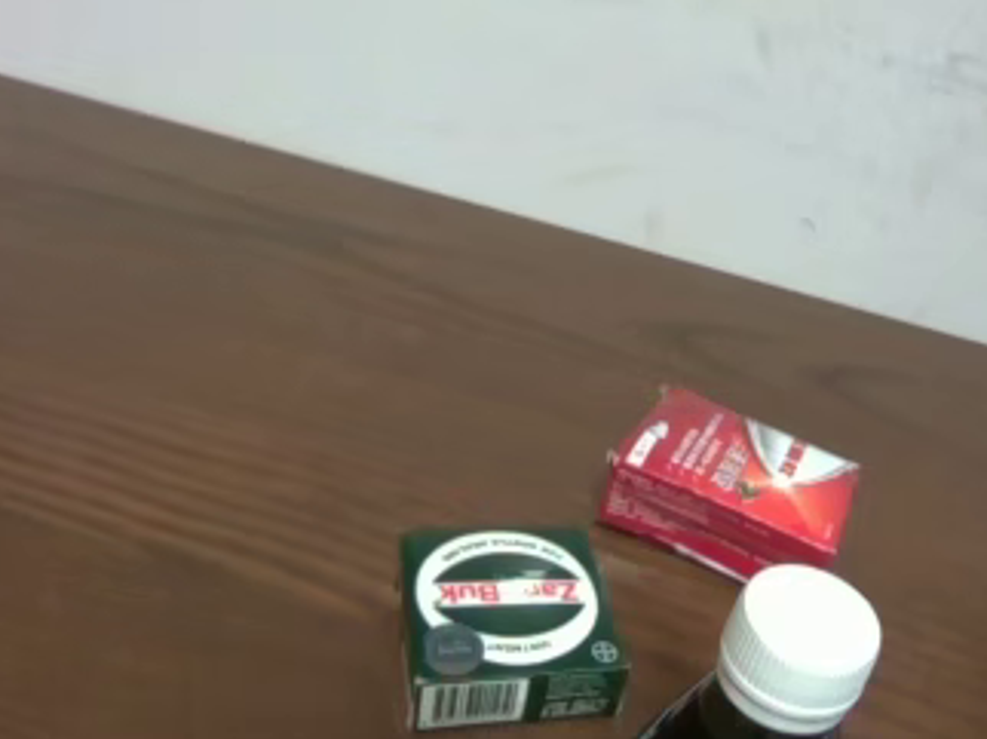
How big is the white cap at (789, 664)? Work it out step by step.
Real span ≈ 3.4 cm
Edge pixels: (760, 724), (834, 576)
Span in the image = sqrt((834 - 760)^2 + (724 - 576)^2) = 165 px
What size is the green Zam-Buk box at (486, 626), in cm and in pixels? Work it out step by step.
Real span ≈ 6.1 cm
Edge pixels: (407, 631), (612, 620)
Span in the image = sqrt((612 - 407)^2 + (631 - 620)^2) = 205 px
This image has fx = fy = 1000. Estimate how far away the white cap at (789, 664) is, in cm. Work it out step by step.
Distance = focal length * real span / span in the image = 1000 * 3.4 / 165 = 20.6 cm
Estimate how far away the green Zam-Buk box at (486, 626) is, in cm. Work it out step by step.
Distance = focal length * real span / span in the image = 1000 * 6.1 / 205 = 29.8 cm
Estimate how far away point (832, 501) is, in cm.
37.2
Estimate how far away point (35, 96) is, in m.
0.594
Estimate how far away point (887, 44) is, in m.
0.511
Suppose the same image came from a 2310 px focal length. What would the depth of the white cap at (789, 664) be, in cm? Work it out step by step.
Distance = focal length * real span / span in the image = 2310 * 3.4 / 165 = 47.6 cm
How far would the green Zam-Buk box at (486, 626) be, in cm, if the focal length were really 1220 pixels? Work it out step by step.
Distance = focal length * real span / span in the image = 1220 * 6.1 / 205 = 36.3 cm
